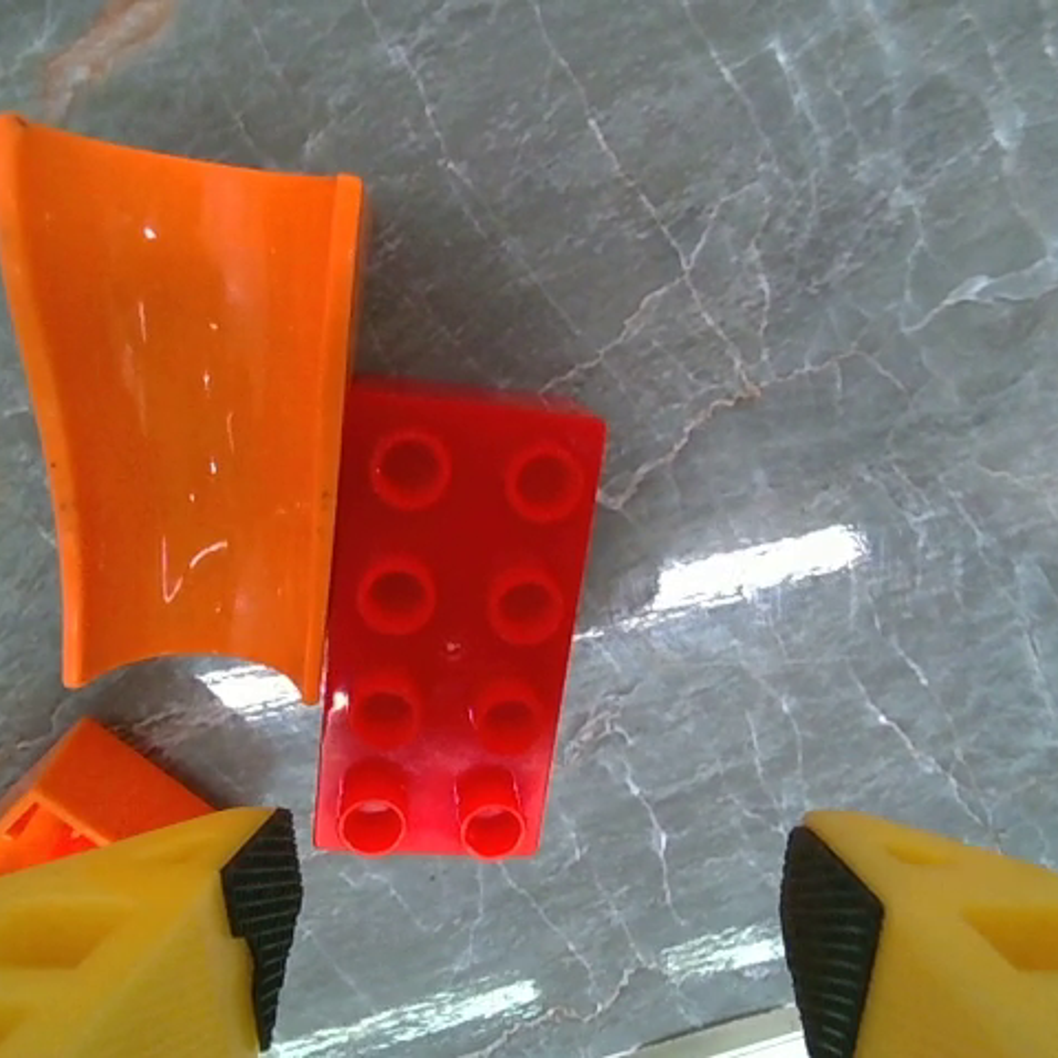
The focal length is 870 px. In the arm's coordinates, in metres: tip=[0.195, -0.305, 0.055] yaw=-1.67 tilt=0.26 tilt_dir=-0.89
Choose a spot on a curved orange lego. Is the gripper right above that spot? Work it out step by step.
Curved orange lego: pixel (188, 408)
Where the gripper would land: (508, 742)
Offset right in the image: about -0.035 m
Offset up in the image: about 0.047 m
Image right, in the arm's axes = (cos(yaw), sin(yaw)) = (cos(-1.67), sin(-1.67)) = (-0.099, -0.995)
Image up, in the arm's axes = (-sin(yaw), cos(yaw)) = (0.995, -0.099)
Move = offset right * image right + offset up * image up = -0.035 * (-0.099, -0.995) + 0.047 * (0.995, -0.099) = (0.050, 0.030) m
New position = tip + move = (0.195, -0.305) + (0.050, 0.030) = (0.245, -0.275) m
Distance to move = sqrt(0.050^2 + 0.030^2) = 0.058 m
Lined up (within 0.02 m)? 0.058 >= 0.02, so no
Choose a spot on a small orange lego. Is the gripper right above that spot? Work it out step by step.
Small orange lego: pixel (56, 805)
Where the gripper would land: (508, 742)
Offset right in the image: about -0.057 m
Offset up in the image: about -0.002 m
Image right, in the arm's axes = (cos(yaw), sin(yaw)) = (cos(-1.67), sin(-1.67)) = (-0.099, -0.995)
Image up, in the arm's axes = (-sin(yaw), cos(yaw)) = (0.995, -0.099)
Move = offset right * image right + offset up * image up = -0.057 * (-0.099, -0.995) + (-0.002) * (0.995, -0.099) = (0.004, 0.057) m
New position = tip + move = (0.195, -0.305) + (0.004, 0.057) = (0.199, -0.248) m
Distance to move = sqrt(0.004^2 + 0.057^2) = 0.057 m
Lined up (within 0.02 m)? 0.057 >= 0.02, so no
